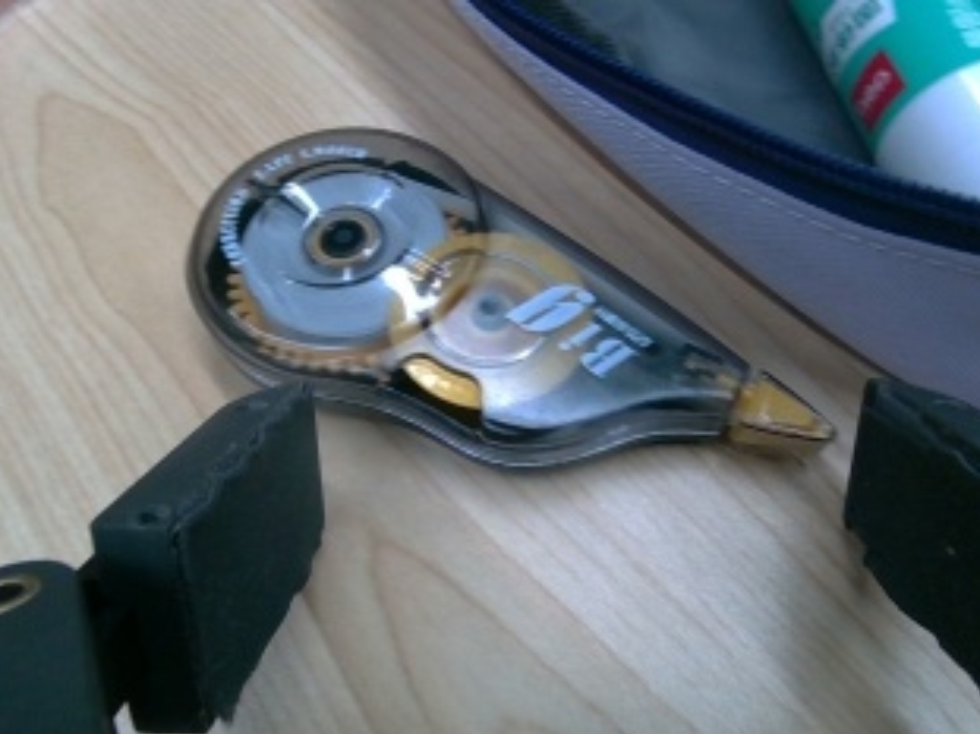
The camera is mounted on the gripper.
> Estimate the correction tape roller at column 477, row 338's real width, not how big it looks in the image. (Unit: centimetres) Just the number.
4.0
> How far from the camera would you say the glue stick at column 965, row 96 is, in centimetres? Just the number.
10.0
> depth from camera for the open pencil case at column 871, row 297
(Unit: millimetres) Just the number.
96
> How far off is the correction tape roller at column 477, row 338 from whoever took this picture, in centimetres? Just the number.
10.1
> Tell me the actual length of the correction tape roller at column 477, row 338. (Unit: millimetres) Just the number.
104
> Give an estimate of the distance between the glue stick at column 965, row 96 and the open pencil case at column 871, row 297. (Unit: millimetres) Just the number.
34
